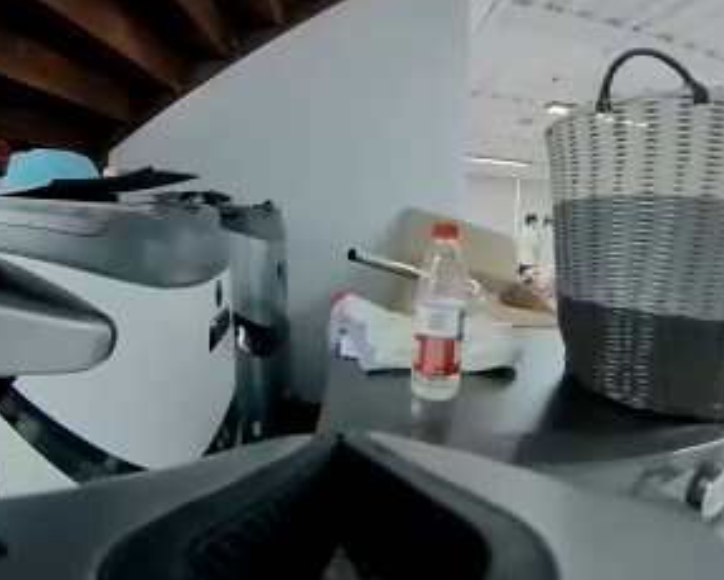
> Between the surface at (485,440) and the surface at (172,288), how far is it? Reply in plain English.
Measured point to point, the surface at (172,288) and the surface at (485,440) are 0.45 meters apart.
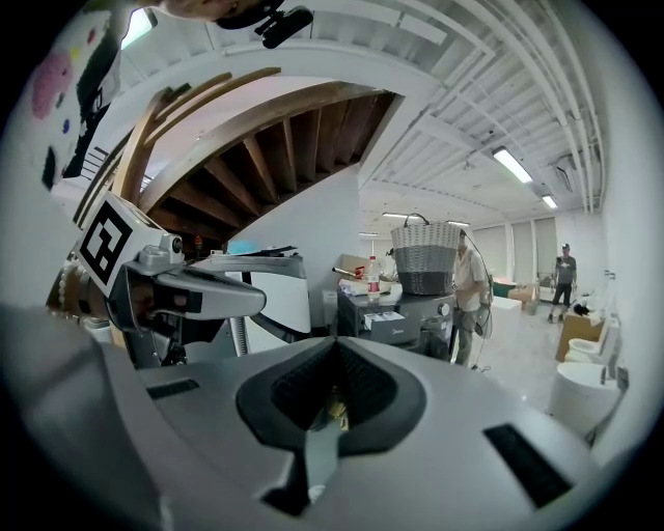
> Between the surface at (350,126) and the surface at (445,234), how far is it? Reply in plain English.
Measured point to point, the surface at (445,234) and the surface at (350,126) are 1.41 meters apart.
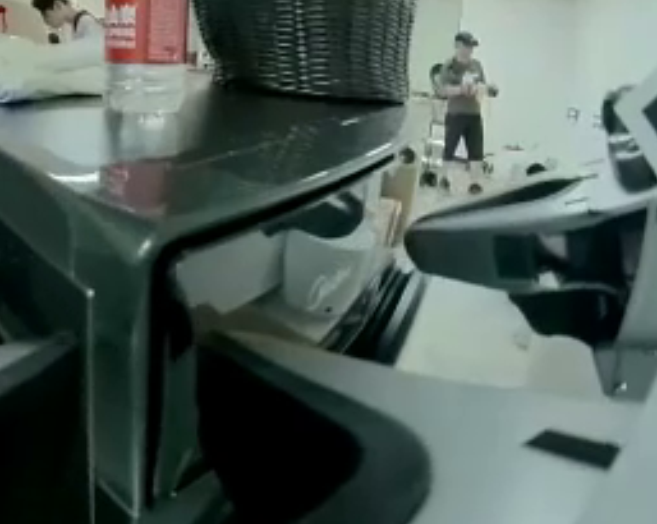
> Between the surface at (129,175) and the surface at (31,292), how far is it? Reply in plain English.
Measured point to point, the surface at (31,292) and the surface at (129,175) are 0.06 meters apart.
